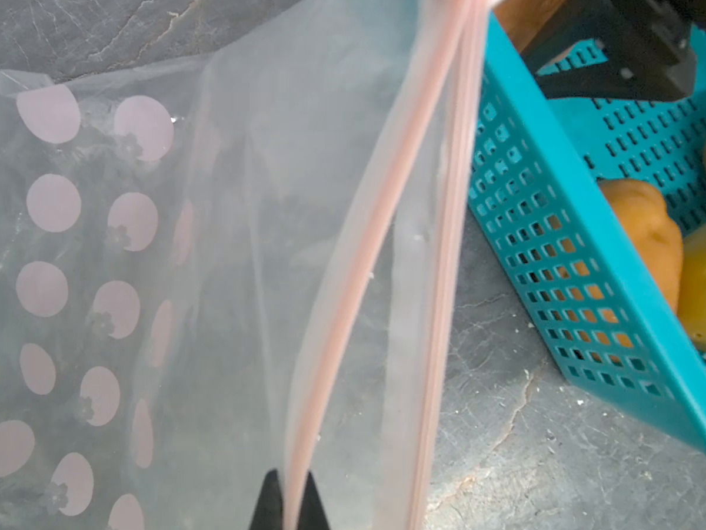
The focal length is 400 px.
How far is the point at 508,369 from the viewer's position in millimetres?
248

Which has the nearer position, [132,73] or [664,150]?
[132,73]

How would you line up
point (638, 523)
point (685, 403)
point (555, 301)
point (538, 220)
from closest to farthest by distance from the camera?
point (685, 403)
point (538, 220)
point (555, 301)
point (638, 523)

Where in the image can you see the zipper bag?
(104, 291)

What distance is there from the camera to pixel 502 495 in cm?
23.3

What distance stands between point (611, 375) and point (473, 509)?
9.7cm

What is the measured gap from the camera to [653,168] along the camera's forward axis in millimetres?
297

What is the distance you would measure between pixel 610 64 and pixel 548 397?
0.166m

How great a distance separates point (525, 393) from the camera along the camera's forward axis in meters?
0.248

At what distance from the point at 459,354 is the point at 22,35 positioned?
324 millimetres

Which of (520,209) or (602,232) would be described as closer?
(602,232)

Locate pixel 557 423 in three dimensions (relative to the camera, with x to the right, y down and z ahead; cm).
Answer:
(11.5, 8.6, 24.9)

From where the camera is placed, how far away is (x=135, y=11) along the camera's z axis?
23.9 cm

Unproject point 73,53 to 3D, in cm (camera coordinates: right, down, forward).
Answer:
(-17.5, -12.4, 22.4)

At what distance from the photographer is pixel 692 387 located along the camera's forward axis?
0.147 metres

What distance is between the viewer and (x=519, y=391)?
9.73 inches

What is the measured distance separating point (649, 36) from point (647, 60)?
1.2 cm

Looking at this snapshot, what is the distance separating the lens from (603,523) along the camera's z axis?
24.4 cm
